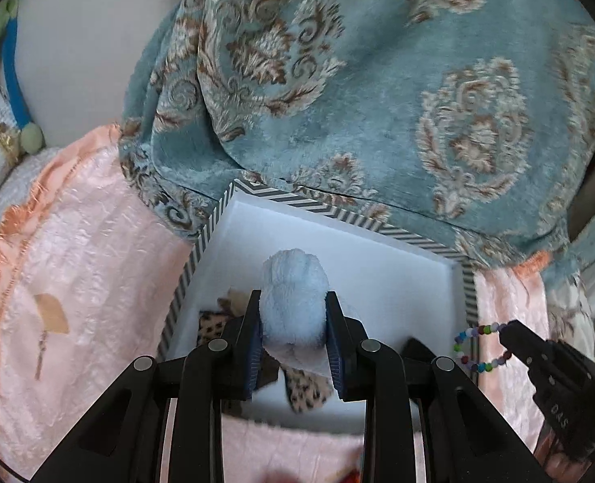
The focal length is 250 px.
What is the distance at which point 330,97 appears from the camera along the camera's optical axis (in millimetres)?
243

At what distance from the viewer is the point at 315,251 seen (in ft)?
0.922

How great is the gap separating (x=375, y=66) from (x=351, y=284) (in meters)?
0.249

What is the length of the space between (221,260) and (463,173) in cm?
33.7

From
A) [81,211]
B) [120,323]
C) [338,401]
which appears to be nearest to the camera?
[120,323]

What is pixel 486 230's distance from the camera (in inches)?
13.19

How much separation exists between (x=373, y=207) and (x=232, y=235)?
0.179 m

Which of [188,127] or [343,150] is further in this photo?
[343,150]

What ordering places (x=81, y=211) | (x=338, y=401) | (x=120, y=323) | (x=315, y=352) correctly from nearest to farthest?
(x=315, y=352) → (x=120, y=323) → (x=338, y=401) → (x=81, y=211)

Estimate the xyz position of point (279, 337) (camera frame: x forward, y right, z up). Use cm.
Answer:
(10.4, -0.8, -4.2)

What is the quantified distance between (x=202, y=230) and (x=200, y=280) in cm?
4.8

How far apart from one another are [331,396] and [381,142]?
0.285 metres

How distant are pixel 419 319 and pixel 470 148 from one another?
0.783 ft

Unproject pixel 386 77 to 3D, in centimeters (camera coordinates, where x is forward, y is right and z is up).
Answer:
(22.7, 10.3, 18.6)

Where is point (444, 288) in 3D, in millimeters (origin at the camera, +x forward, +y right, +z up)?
(294, 200, -64)

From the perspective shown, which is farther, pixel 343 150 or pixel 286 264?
pixel 343 150

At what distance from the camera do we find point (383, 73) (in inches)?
8.85

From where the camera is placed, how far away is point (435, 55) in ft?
0.666

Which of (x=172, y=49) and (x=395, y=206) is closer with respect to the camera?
(x=172, y=49)

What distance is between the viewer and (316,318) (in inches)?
4.20

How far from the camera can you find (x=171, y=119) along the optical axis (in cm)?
23.3

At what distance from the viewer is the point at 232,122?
26.3 centimetres

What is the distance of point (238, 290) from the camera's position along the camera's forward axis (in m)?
0.240
